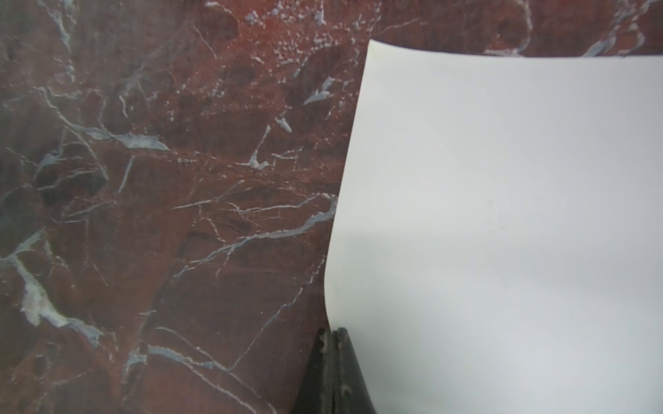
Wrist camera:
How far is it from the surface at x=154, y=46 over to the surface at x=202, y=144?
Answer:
About 6.7 cm.
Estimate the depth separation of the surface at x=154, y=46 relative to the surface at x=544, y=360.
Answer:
About 5.3 cm.
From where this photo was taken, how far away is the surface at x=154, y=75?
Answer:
About 13.3 cm.
